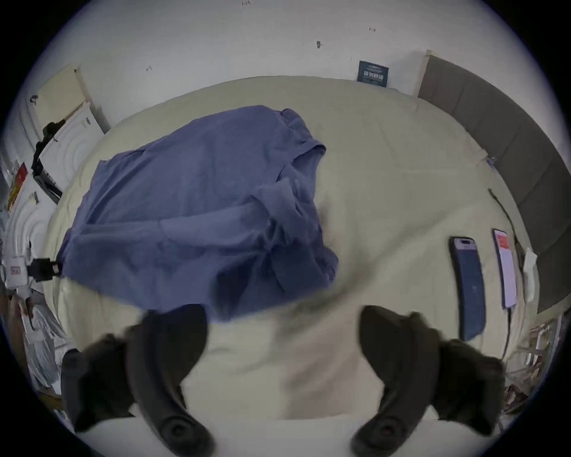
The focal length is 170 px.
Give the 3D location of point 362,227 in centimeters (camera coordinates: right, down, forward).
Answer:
(8.8, -0.2, 18.0)

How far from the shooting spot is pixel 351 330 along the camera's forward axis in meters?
0.131

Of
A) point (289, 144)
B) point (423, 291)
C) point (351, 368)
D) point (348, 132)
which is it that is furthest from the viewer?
point (348, 132)

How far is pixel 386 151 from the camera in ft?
0.804

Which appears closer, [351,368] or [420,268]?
[351,368]

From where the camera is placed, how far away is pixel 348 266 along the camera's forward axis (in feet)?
0.527

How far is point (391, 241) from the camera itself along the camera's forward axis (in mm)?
170

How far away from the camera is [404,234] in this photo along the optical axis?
173 mm

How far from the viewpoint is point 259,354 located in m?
0.124

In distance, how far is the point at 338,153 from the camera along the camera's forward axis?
240mm

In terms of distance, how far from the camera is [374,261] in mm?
161

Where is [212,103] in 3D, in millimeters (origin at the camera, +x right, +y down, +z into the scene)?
(-233, -400, 409)

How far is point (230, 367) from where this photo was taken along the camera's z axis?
11.7 centimetres

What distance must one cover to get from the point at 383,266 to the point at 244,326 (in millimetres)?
152

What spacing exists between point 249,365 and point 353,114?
18.80 inches

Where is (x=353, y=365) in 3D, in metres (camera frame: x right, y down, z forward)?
(0.062, 0.125, 0.114)

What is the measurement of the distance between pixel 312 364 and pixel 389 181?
0.247 m

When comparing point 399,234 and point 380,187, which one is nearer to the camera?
point 399,234

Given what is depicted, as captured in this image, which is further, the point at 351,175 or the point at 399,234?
the point at 351,175

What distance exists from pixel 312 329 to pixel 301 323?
1.2 centimetres

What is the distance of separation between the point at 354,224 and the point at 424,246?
10.0 centimetres

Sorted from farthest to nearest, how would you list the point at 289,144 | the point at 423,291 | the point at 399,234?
the point at 289,144, the point at 399,234, the point at 423,291

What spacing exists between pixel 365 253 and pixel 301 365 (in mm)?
127
